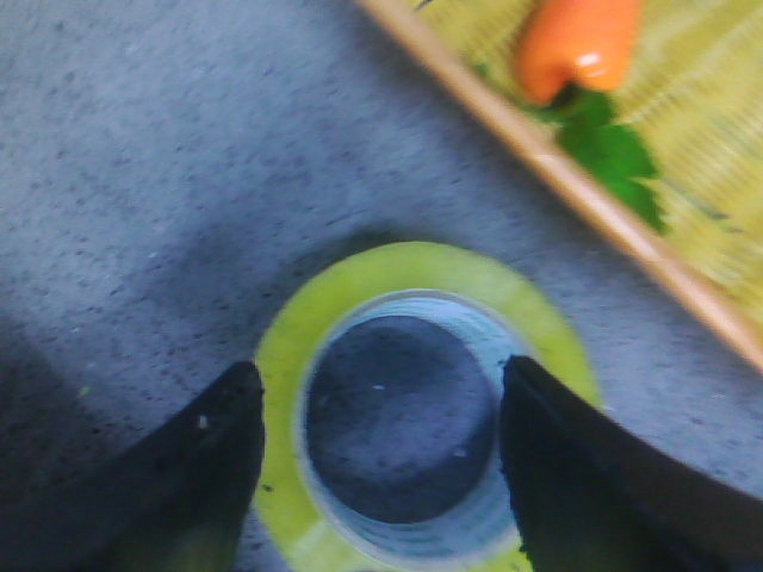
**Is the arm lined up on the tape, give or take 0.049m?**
yes

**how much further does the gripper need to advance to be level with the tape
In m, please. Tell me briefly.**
Estimated 0.069m.

